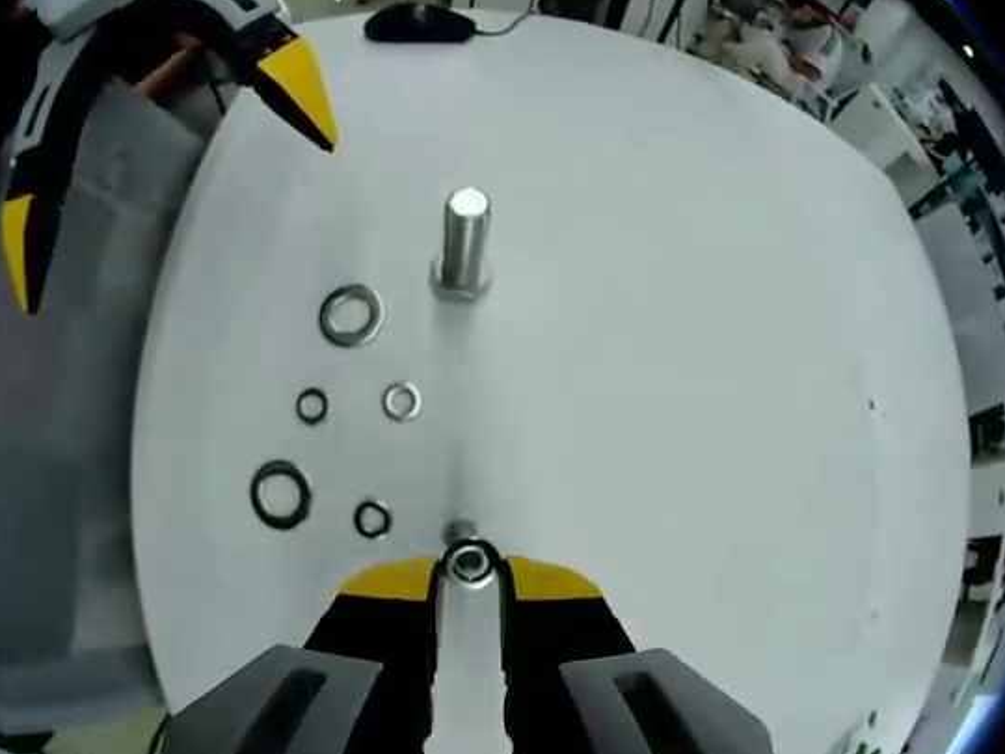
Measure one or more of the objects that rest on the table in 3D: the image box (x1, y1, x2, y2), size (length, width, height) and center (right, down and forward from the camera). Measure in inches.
- silver metal bolt: [432, 186, 491, 302], [1.1, 0.8, 2.6], [-0.7, -2.3, 7.0] in

